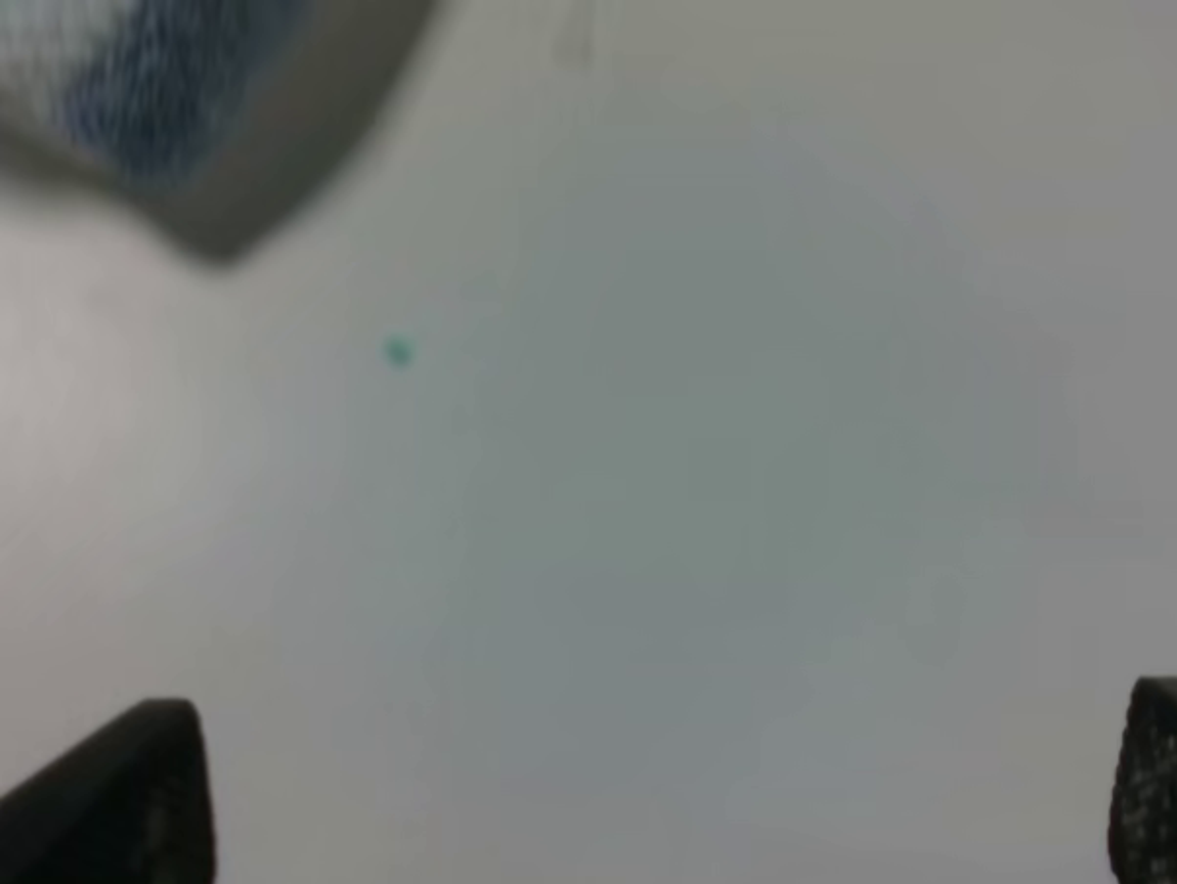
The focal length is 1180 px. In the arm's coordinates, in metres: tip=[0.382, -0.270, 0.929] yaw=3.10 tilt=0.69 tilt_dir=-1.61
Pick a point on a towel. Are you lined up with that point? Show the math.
Towel: at (131, 87)
Where the gripper would land if it went straight down: (635, 818)
Error right in the picture ≈ -0.128 m
Error up in the picture ≈ 0.179 m
Picture right, in the arm's axes = (cos(yaw), sin(yaw)) = (cos(3.10), sin(3.10)) = (-0.999, 0.042)
Picture up, in the arm's axes = (-sin(yaw), cos(yaw)) = (-0.042, -0.999)
Move = error right × picture right + error up × picture up = -0.128 × (-0.999, 0.042) + 0.179 × (-0.042, -0.999) = (0.120, -0.184) m
Goal = tip + move = (0.382, -0.270) + (0.120, -0.184) = (0.502, -0.454) m
Distance to move = √(0.120² + (-0.184)²) = 0.220 m
Lined up (within 0.02 m)? 0.220 ≥ 0.02, so no
